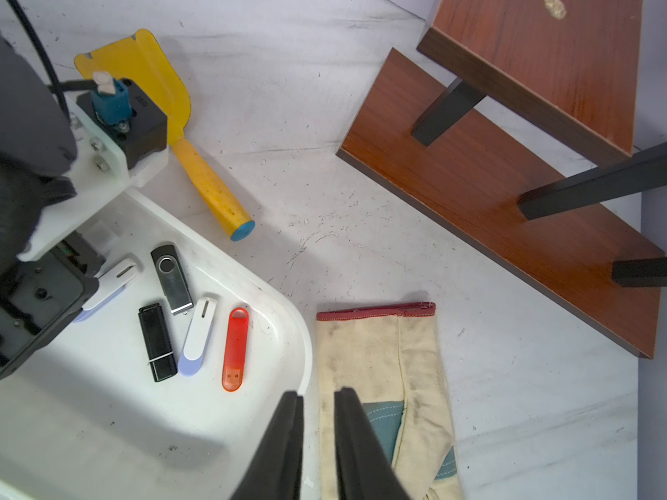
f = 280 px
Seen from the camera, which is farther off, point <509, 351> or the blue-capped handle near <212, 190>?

point <509, 351>

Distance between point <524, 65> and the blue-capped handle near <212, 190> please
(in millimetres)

approx. 237 mm

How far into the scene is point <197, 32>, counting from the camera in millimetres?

approx. 286 mm

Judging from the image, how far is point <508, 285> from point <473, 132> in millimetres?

approx. 177 mm

